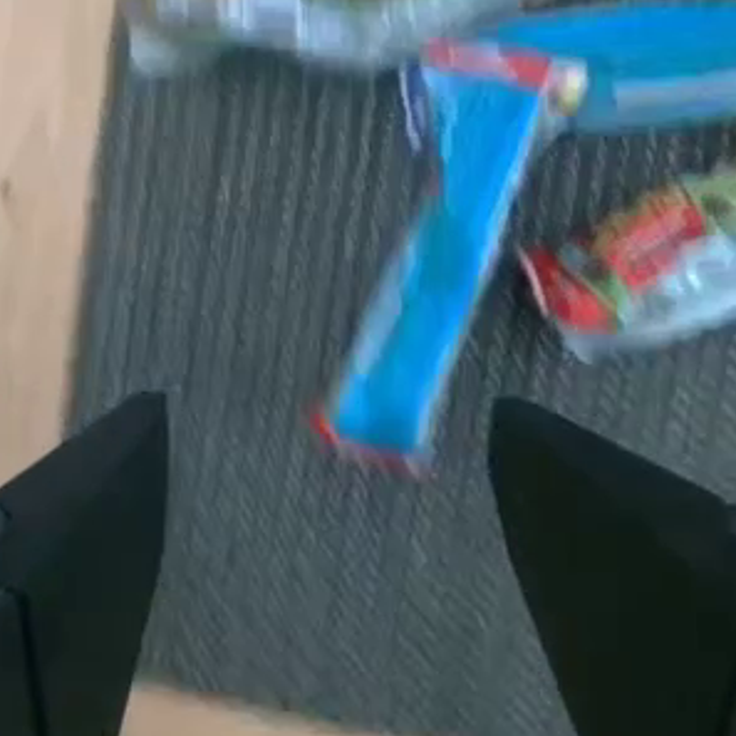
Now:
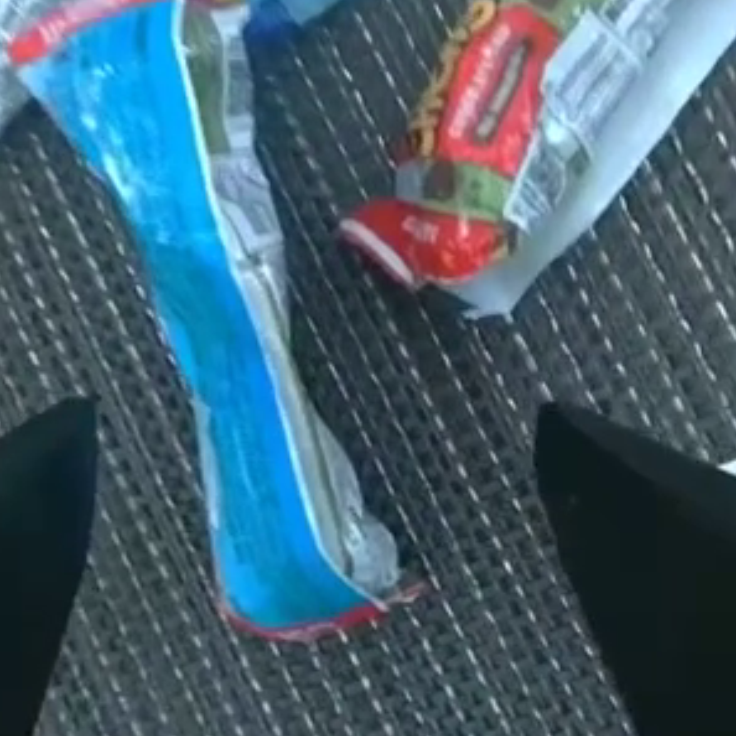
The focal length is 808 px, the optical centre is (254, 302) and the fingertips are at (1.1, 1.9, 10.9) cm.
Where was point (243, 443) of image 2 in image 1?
[410, 336]
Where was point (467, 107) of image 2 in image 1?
[631, 239]
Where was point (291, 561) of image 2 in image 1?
[387, 409]
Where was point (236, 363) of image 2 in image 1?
[443, 296]
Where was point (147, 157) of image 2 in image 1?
[471, 167]
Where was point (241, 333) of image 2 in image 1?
[462, 285]
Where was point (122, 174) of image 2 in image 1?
[452, 169]
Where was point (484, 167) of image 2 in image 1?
[620, 277]
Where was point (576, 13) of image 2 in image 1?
[718, 230]
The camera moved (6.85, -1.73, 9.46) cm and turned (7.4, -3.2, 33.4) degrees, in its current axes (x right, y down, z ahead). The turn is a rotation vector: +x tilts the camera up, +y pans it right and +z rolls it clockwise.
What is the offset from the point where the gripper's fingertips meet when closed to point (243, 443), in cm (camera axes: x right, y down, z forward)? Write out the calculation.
In image 1: (410, 336)
Lens distortion: small
Without the rotation = (410, 336) rotated by (-7.4, 3.2, -33.4) degrees = (479, 330)
Disparity in x = 479 - 243 = 236 px
Pixels from centre = 479 - 254 = 225 px
Depth = (focal length · move right - pixels from centre · move ahead) / disparity = (808 · 6.85 - 225 · 9.46) / 236 = (5534.8 - 2128.5) / 236 = 3406.3 / 236 = 14.4 cm
Right of the camera = (x - centre x) · depth / focal length = (243 - 254) · 14.4 / 808 = -0.2 cm
Down from the camera = (y - centre y) · depth / focal length = (443 - 302) · 14.4 / 808 = 2.5 cm
From the fingertips = (right, down, depth) - fingertips = (-0.2, 2.5, 14.4) - (1.1, 1.9, 10.9) = (-1.3, 0.6, 3.5) cm
Would the fingertips close on that exact spot? no
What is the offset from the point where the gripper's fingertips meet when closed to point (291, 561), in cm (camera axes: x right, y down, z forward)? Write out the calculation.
In image 1: (387, 409)
Lens distortion: small
Without the rotation = (387, 409) rotated by (-7.4, 3.2, -33.4) degrees = (503, 406)
Disparity in x = 503 - 291 = 212 px
Pixels from centre = 503 - 254 = 249 px
Depth = (focal length · move right - pixels from centre · move ahead) / disparity = (808 · 6.85 - 249 · 9.46) / 212 = (5534.8 - 2355.54) / 212 = 3179.26 / 212 = 15.0 cm
Right of the camera = (x - centre x) · depth / focal length = (291 - 254) · 15.0 / 808 = 0.7 cm
Down from the camera = (y - centre y) · depth / focal length = (561 - 302) · 15.0 / 808 = 4.8 cm
From the fingertips = (right, down, depth) - fingertips = (0.7, 4.8, 15.0) - (1.1, 1.9, 10.9) = (-0.4, 2.9, 4.1) cm
Would the fingertips close on that exact spot? no
